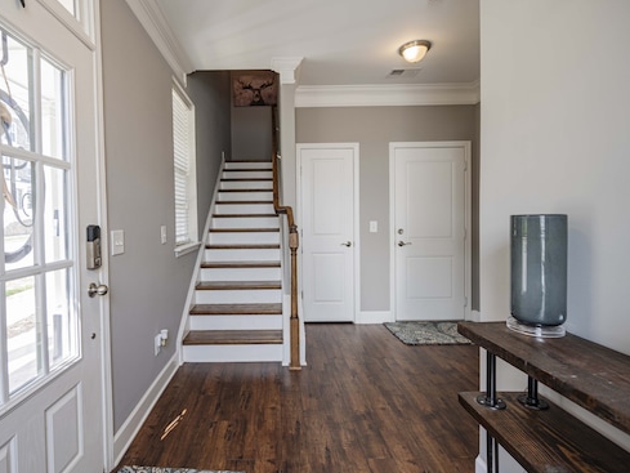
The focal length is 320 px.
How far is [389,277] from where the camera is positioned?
383cm

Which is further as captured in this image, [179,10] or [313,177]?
[313,177]

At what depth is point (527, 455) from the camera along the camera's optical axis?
35.4 inches

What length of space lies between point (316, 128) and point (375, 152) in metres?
0.74

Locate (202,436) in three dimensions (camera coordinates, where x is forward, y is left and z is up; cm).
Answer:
(174, 63, -110)

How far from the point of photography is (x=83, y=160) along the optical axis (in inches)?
49.1

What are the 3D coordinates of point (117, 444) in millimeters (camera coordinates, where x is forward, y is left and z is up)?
(1540, 995, -1039)

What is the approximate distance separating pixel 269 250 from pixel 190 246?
34.1 inches

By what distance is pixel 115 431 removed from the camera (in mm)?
1532

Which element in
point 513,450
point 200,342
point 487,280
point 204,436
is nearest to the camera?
point 513,450

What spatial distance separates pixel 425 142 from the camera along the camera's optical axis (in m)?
3.80

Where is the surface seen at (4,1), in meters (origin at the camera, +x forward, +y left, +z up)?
(0.85, 0.94, 0.71)

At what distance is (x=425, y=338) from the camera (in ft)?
11.0

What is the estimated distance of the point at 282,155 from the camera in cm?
293

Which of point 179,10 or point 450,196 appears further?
point 450,196

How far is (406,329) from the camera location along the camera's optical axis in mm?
3600

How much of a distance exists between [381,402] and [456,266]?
87.8 inches

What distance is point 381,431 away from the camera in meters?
1.90

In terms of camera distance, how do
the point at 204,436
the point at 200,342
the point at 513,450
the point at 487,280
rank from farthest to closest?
the point at 200,342, the point at 204,436, the point at 487,280, the point at 513,450

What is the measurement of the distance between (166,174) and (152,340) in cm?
120

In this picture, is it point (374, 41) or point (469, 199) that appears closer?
point (374, 41)

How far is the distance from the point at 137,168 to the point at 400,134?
9.61 ft

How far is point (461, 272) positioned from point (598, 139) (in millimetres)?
3133
